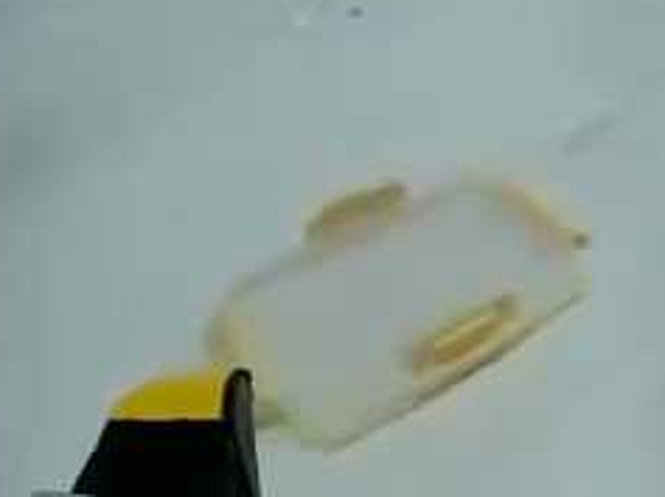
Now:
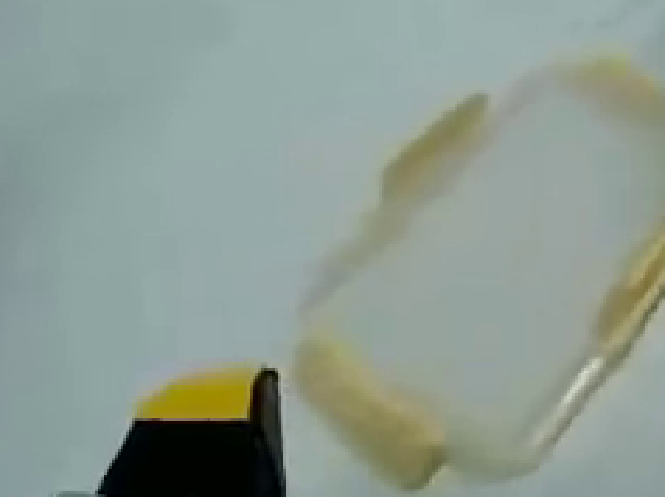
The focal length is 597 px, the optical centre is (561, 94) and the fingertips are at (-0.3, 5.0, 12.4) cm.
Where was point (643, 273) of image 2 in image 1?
[453, 341]
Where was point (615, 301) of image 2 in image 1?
[423, 353]
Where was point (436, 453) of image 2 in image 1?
[281, 415]
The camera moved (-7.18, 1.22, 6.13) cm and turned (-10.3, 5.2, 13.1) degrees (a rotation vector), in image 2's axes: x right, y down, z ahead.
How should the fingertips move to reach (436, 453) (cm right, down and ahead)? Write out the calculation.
In image 1: (281, 415)
Lens distortion: too large to triangulate
Estimated depth ≈ 16.6 cm
Right of the camera ≈ -4.1 cm
Down from the camera ≈ 11.7 cm
Offset = (right, down, depth) − fingertips = (-4.1, 11.7, 16.6) − (-0.3, 5.0, 12.4) = (-3.8, 6.7, 4.2) cm
Between the fingers? no
